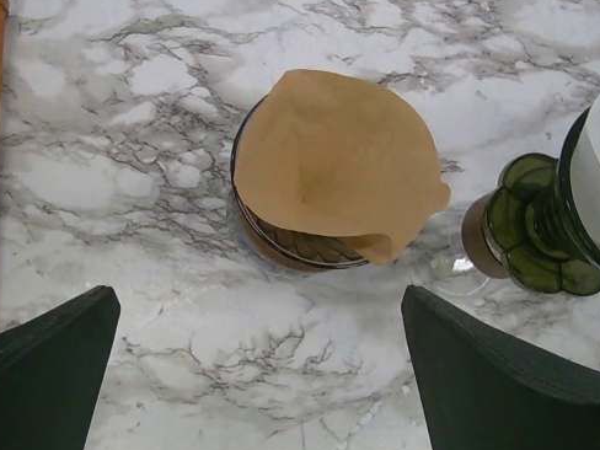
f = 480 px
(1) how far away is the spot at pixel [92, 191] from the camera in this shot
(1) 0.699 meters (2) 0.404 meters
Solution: (2) 0.404 meters
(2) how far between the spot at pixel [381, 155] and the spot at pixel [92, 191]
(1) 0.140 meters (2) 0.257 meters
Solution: (2) 0.257 meters
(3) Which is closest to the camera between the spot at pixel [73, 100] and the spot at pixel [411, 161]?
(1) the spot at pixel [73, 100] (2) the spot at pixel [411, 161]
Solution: (2) the spot at pixel [411, 161]
